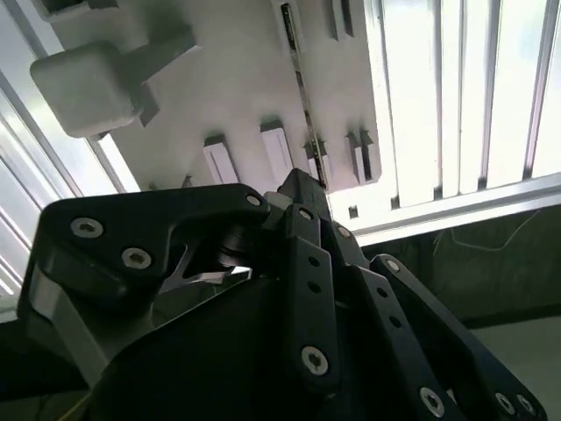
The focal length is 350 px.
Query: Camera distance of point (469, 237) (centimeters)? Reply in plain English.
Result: In camera coordinates, point (469, 237) has a depth of 139 cm.
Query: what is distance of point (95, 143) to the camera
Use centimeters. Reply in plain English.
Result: Point (95, 143) has a depth from the camera of 29 cm.
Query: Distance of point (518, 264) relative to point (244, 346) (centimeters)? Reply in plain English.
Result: The distance separating point (244, 346) and point (518, 264) is roughly 177 cm.
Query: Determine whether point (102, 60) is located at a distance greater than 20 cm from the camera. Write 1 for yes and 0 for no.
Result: 0
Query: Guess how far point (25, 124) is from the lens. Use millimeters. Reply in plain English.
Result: From the lens, point (25, 124) is about 277 mm away.
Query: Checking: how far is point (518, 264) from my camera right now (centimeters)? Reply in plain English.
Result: Point (518, 264) appears at a camera distance of 149 cm.
